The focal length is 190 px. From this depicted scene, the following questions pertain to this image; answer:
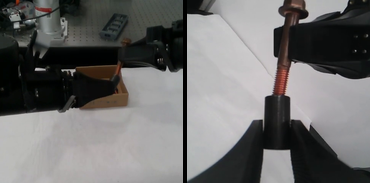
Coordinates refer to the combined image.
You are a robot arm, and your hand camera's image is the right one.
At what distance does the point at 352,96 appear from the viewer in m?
0.64

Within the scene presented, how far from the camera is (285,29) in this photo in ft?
0.40

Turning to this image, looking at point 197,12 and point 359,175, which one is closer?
point 359,175

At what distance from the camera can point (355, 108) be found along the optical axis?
0.65 meters

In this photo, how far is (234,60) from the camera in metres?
0.62

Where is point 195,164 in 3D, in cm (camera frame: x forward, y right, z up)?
(32.7, -14.1, -12.4)

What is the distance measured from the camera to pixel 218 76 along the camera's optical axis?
507 mm

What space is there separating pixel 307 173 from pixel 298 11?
9.5cm

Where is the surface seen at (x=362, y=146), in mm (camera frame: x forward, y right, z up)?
(681, 295, -192)

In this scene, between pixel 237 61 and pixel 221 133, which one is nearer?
pixel 221 133

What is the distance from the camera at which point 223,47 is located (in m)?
0.61

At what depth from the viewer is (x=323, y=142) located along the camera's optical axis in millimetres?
719

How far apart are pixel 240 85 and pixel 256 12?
30.2 centimetres

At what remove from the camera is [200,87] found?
17.15 inches

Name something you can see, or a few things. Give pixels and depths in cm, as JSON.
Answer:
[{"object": "black sleeve", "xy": [276, 121], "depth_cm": 11.0}, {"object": "copper bolt", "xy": [283, 65], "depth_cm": 11.8}]

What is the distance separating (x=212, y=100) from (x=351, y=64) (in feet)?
1.23

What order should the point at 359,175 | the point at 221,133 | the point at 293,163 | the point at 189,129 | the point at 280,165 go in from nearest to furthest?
the point at 359,175
the point at 293,163
the point at 189,129
the point at 221,133
the point at 280,165

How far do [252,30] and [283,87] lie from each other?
0.64 metres
